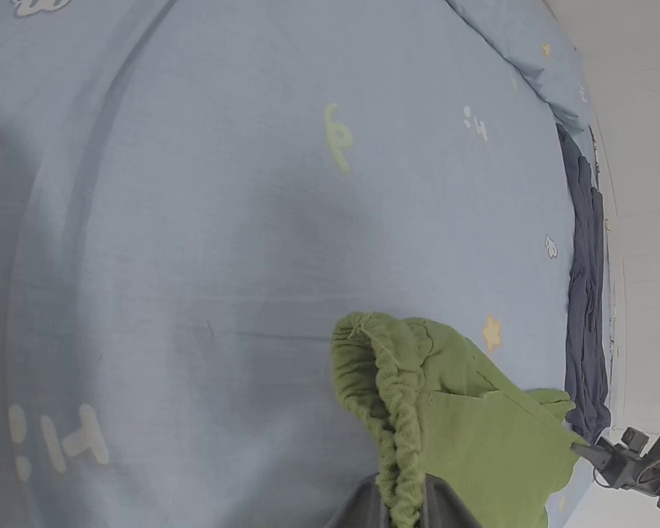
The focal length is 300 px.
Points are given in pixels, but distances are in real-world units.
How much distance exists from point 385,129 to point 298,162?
0.09 meters

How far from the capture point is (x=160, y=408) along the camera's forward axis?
0.406 ft

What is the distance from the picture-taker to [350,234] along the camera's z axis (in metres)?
0.20

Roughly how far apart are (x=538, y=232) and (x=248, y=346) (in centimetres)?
40.2

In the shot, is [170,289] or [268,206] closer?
[170,289]

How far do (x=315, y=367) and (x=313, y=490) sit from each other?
77 mm

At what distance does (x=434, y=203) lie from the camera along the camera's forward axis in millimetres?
244

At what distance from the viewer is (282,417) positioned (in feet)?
0.49

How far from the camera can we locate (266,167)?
175 millimetres

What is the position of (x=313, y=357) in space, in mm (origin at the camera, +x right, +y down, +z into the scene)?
(-11, 53, 168)

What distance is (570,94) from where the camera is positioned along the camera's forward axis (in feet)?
1.57

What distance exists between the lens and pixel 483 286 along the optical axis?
10.37 inches

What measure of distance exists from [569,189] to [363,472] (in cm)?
64.2

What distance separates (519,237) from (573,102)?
1.549 ft

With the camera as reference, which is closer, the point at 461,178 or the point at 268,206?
the point at 268,206

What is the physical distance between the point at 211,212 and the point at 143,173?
0.04 metres

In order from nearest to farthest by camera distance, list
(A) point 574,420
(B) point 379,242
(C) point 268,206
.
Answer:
(C) point 268,206 < (B) point 379,242 < (A) point 574,420

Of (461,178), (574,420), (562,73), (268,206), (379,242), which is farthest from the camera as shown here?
(562,73)

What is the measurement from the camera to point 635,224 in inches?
23.53

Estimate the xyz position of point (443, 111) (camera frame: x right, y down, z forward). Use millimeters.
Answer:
(107, -160, 278)

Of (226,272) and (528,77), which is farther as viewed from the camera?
(528,77)

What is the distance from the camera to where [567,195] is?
46.7 cm

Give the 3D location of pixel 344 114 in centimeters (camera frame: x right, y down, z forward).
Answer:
(0.7, -10.9, 21.1)
